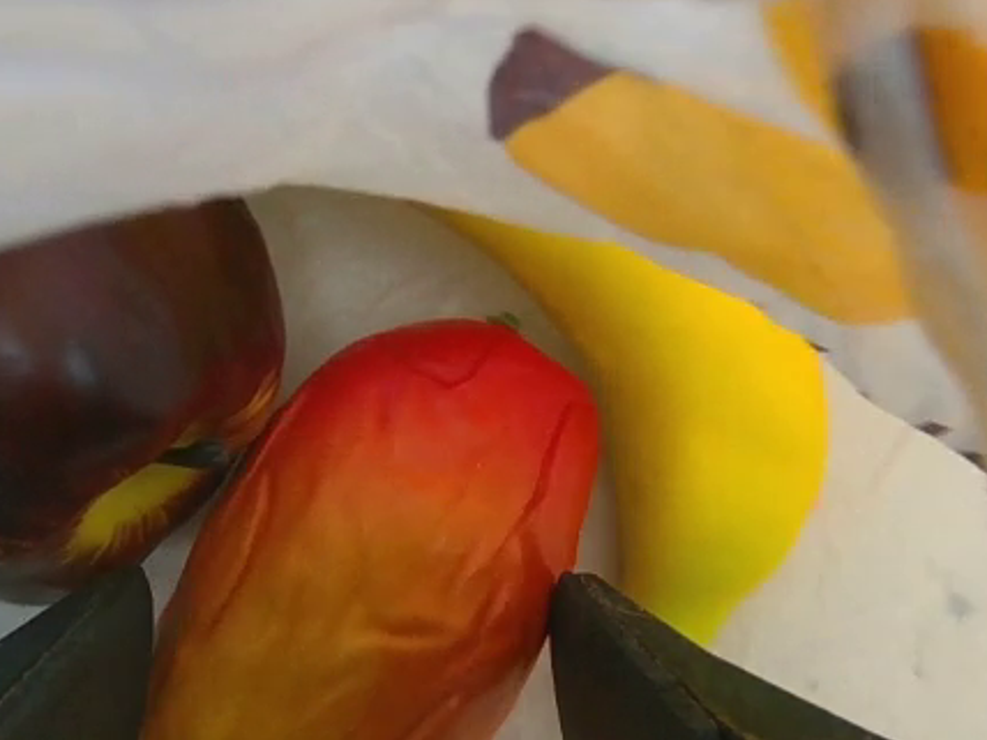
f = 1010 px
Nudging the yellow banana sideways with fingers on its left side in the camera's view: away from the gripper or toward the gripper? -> Away from the gripper
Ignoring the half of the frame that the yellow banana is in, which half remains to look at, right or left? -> Left
